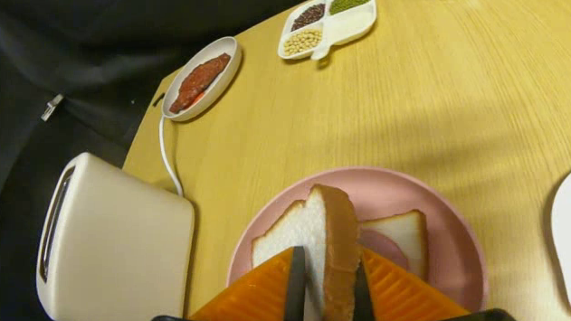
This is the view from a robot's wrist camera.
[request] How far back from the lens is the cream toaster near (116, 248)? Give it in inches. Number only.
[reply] 9.3
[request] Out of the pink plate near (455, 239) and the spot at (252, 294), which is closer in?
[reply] spot at (252, 294)
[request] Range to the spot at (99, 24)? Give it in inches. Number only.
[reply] 23.9
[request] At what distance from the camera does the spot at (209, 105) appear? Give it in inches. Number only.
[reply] 18.4
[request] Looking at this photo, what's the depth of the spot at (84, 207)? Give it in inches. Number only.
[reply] 8.8
